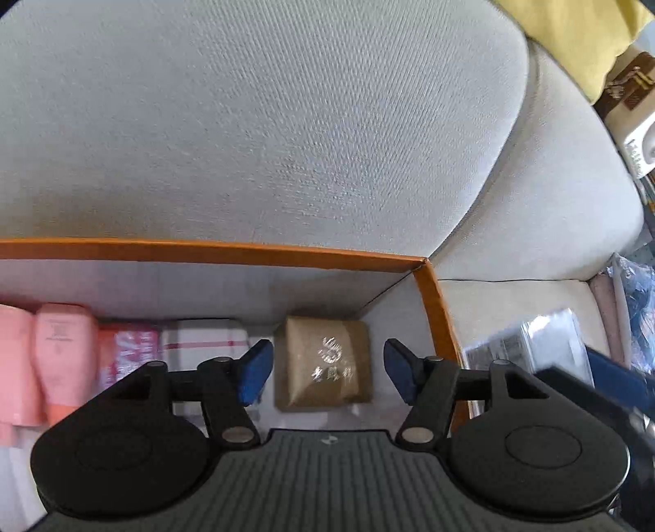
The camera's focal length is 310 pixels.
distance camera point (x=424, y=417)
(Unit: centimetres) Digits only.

6.8

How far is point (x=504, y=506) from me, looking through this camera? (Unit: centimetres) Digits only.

3.6

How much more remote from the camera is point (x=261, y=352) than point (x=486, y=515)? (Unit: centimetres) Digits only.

8.1

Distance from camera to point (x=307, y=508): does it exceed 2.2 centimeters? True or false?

True

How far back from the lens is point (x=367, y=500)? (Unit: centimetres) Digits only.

4.3

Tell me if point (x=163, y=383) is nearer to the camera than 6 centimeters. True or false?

False

